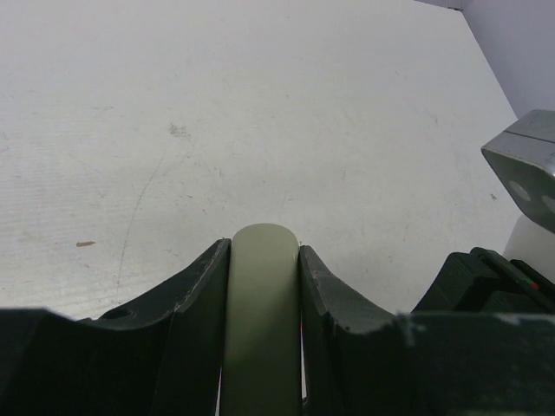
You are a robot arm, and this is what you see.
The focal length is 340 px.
Query: If I drew a straight line from pixel x=269, y=259 to pixel x=463, y=240, how long would it be in m? Just the number.
Result: 0.389
Query: Judging from the image, how far is pixel x=120, y=204 from pixel x=329, y=386 in m? Just the number.
Result: 0.253
Query: From this vantage point, how far off is pixel x=296, y=247 in m? Just the number.
Result: 0.135
Query: Guess how far pixel x=120, y=204 is from the lens. Report lengths in m. Just the number.
Result: 0.274
Query: How much extra depth does pixel x=19, y=275 have over pixel x=329, y=386 in m? Just the number.
Result: 0.167
Query: Compute the norm of the vector from pixel x=244, y=328 to pixel x=296, y=247. Report lengths in m. Just the number.
Result: 0.036
